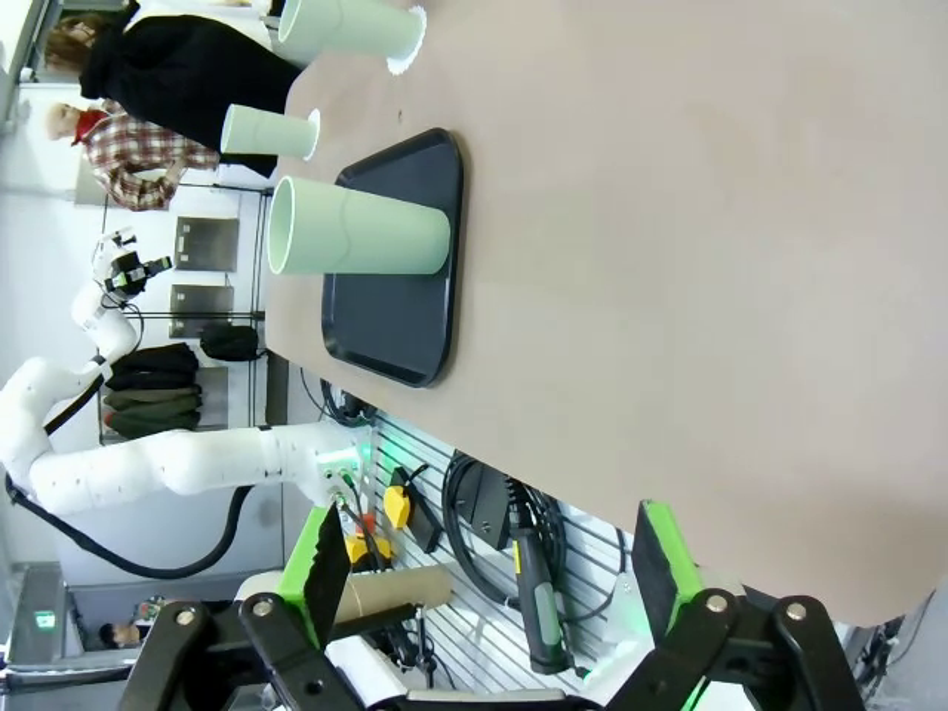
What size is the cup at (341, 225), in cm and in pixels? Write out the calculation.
True span ~ 17.3 cm
Endpoints: (268, 225), (449, 225)
Span in the image = 449 - 268 = 181 px
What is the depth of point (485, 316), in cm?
46.5
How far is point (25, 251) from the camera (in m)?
2.918
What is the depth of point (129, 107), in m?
1.452
